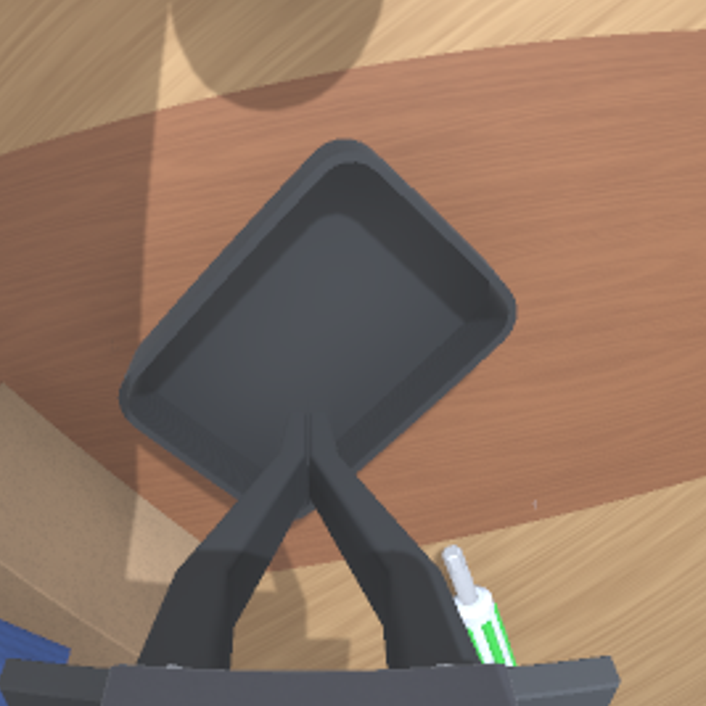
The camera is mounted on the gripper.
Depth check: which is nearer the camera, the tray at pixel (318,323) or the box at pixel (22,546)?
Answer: the box
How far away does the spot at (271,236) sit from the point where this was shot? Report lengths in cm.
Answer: approx. 22.9 cm
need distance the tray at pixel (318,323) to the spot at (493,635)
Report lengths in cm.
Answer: approx. 17.4 cm
